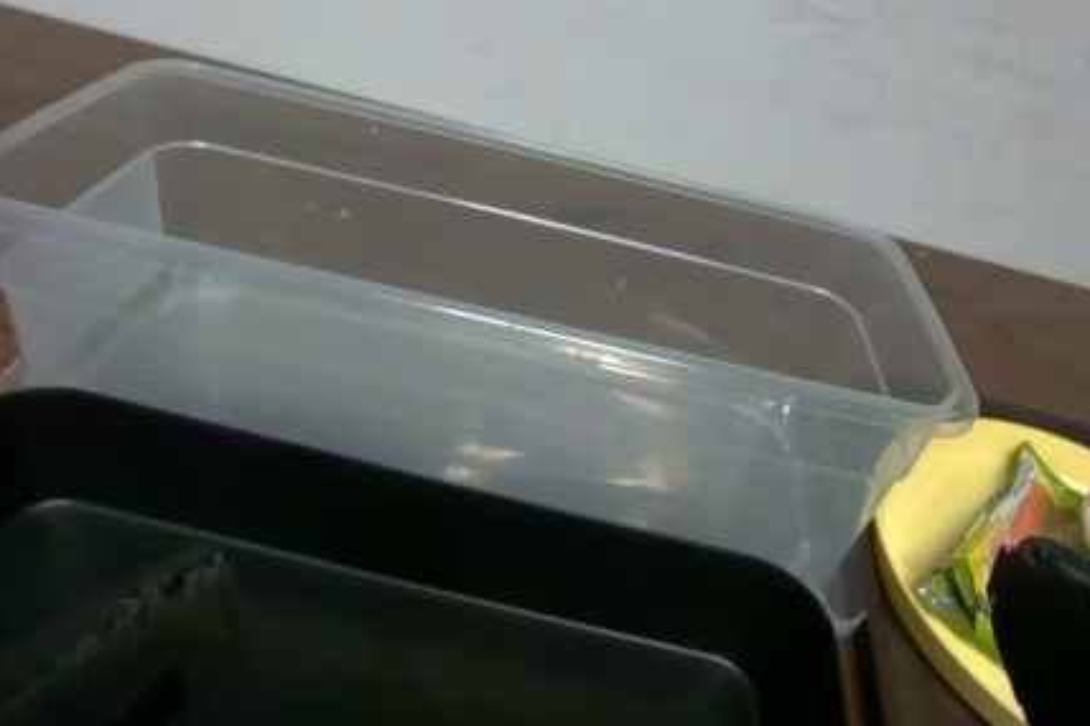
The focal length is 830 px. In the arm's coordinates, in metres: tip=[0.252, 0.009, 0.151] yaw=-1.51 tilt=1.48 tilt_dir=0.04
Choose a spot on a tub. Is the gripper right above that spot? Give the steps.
Tub: pixel (431, 380)
Going straight down, the gripper lands: below the image
Error right in the image ≈ -0.034 m
Error up in the image ≈ 0.140 m
Image right, in the arm's axes = (cos(yaw), sin(yaw)) = (cos(-1.51), sin(-1.51)) = (0.061, -0.998)
Image up, in the arm's axes = (-sin(yaw), cos(yaw)) = (0.998, 0.061)
Move = error right × image right + error up × image up = -0.034 × (0.061, -0.998) + 0.140 × (0.998, 0.061) = (0.138, 0.042) m
New position = tip + move = (0.252, 0.009) + (0.138, 0.042) = (0.390, 0.051) m
Distance to move = √(0.138² + 0.042²) = 0.144 m
Lined up (within 0.02 m)? 0.144 ≥ 0.02, so no
